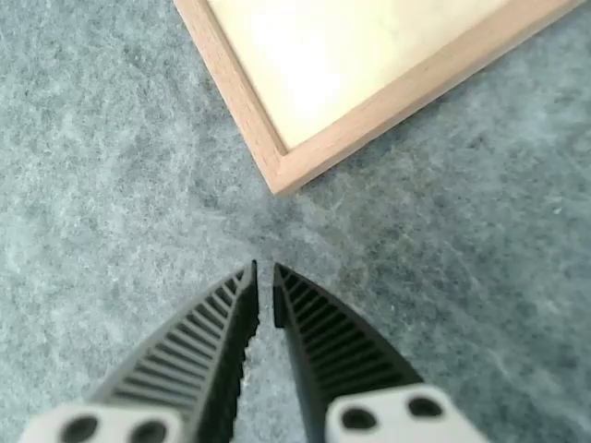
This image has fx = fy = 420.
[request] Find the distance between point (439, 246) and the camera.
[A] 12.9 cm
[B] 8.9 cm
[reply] A
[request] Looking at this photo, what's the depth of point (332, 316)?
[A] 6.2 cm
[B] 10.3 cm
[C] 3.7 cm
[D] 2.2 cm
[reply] B
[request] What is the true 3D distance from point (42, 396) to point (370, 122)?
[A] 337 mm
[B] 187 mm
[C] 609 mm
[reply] B
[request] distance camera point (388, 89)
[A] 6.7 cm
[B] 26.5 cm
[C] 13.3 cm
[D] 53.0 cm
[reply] C
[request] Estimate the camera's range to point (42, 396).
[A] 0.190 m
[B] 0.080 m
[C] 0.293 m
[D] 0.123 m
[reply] A
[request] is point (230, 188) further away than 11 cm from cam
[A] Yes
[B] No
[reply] A
